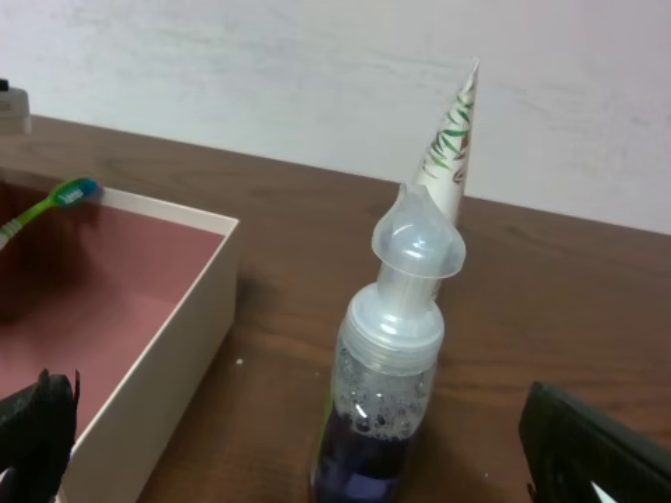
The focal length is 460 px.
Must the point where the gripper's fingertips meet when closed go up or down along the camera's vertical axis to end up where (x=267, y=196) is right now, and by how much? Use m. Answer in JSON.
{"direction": "up", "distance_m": 0.099}

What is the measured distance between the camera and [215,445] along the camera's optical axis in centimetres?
26.5

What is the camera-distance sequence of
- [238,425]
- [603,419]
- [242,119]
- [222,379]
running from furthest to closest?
[242,119], [222,379], [238,425], [603,419]

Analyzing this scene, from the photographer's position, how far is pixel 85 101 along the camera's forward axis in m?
0.59

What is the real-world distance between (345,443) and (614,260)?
46.6 cm

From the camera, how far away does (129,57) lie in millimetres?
557

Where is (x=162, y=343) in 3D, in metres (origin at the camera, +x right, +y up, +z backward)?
(-0.084, -0.044, -0.213)

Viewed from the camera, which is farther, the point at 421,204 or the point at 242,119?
the point at 242,119

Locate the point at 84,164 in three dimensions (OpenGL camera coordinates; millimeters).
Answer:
(-302, 105, -519)

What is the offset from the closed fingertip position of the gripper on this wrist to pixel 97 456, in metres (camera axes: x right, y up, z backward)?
(-0.086, -0.047, -0.077)

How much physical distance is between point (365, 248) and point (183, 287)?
0.654ft

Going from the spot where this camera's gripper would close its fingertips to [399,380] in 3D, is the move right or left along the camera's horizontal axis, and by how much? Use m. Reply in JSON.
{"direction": "right", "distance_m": 0.032}

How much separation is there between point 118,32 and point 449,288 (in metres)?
0.50

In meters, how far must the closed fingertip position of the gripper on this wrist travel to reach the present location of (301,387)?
0.23

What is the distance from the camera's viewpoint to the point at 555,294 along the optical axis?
459mm

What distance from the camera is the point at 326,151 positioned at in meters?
0.60

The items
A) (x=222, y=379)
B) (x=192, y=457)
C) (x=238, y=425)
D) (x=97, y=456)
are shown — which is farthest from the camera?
(x=222, y=379)

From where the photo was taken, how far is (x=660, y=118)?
0.54 m

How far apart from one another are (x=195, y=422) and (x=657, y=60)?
0.57 m

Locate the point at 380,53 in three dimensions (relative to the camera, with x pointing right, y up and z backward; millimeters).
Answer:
(51, 227, -524)

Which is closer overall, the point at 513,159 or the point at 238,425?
the point at 238,425

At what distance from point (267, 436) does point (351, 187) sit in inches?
14.33

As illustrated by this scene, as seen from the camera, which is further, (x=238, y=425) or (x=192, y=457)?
(x=238, y=425)

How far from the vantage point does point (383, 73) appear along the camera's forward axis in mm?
536

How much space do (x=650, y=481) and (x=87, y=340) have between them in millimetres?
325

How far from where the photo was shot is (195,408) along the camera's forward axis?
28.2 centimetres

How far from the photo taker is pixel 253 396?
0.30 meters
